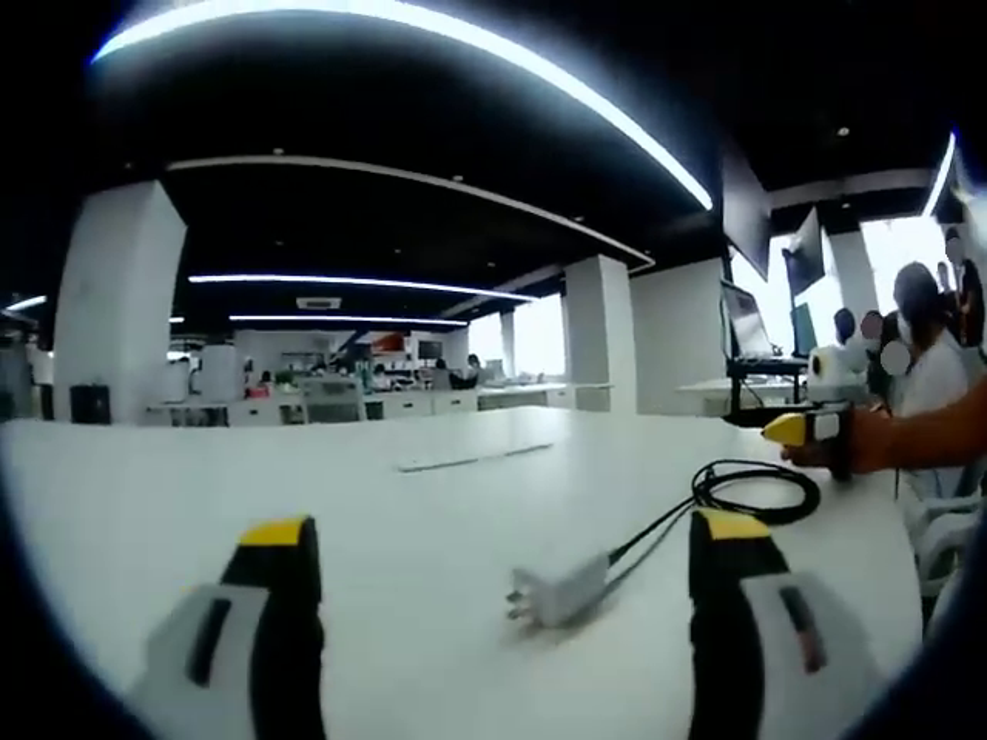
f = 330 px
- breadth of the white pillar at x=597, y=285: 1.01 m
- the white pillar at x=597, y=285 range from camera: 4.52 m
